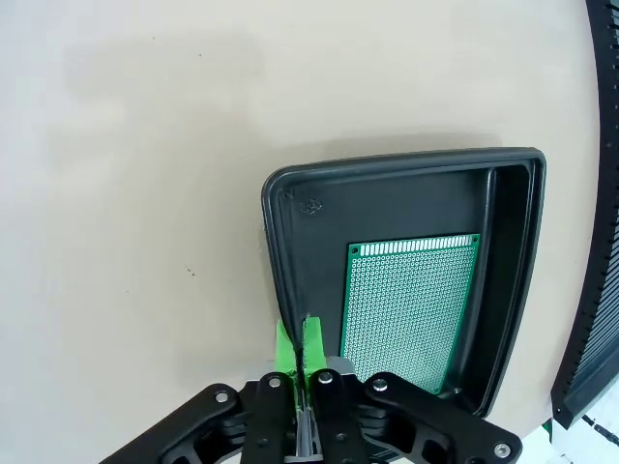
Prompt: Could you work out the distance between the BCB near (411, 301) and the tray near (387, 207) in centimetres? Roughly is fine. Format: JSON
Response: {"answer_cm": 5}

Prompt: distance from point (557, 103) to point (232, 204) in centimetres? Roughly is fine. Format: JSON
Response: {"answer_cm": 21}

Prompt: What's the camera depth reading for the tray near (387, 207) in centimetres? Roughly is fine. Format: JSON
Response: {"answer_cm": 15}

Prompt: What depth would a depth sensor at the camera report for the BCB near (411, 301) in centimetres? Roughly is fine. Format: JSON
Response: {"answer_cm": 17}

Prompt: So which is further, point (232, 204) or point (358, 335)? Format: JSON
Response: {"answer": "point (358, 335)"}

